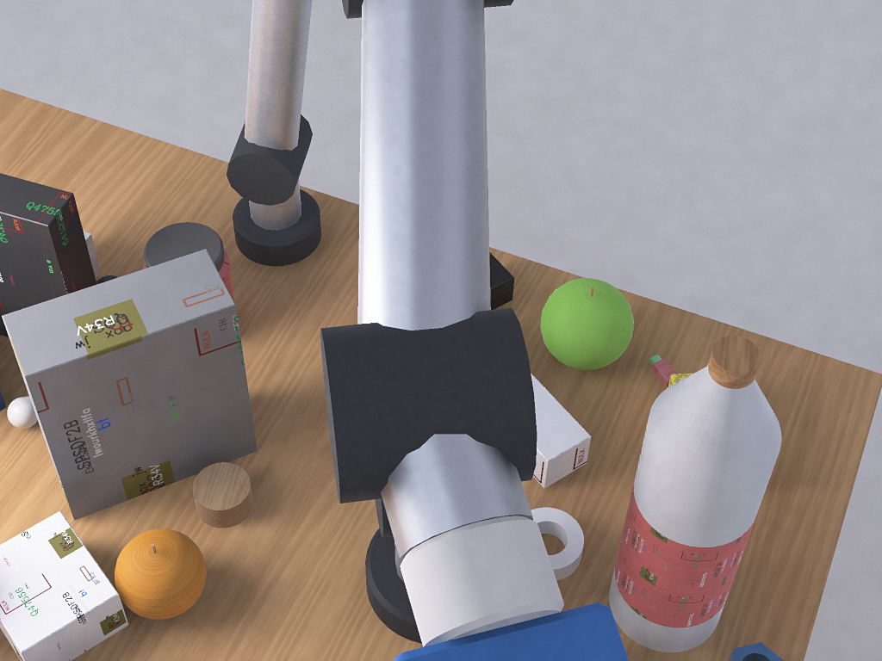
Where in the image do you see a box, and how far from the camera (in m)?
(136, 380), 1.039 m

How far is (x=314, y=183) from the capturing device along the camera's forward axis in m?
2.528

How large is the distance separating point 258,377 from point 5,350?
0.232 metres

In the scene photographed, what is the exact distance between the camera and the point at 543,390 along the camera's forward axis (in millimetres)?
1172

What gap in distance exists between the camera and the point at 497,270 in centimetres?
127.1

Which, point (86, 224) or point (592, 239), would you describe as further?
point (592, 239)

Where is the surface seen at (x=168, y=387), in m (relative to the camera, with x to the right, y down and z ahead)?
(-0.211, 0.044, 1.061)

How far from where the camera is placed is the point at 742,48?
2807 mm

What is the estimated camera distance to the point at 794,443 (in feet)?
3.906

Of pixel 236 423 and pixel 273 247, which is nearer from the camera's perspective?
pixel 236 423

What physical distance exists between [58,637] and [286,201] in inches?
17.87

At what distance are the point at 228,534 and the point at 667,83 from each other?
1849mm

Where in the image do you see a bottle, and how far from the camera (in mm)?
(694,500), 902 mm

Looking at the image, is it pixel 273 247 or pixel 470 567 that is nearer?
pixel 470 567

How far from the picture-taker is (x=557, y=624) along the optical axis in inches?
24.26

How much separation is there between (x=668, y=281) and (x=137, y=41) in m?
1.197

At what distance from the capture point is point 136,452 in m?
1.100

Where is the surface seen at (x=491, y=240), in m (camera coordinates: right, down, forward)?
(0.090, -0.160, 2.443)

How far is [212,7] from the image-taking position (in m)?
2.863
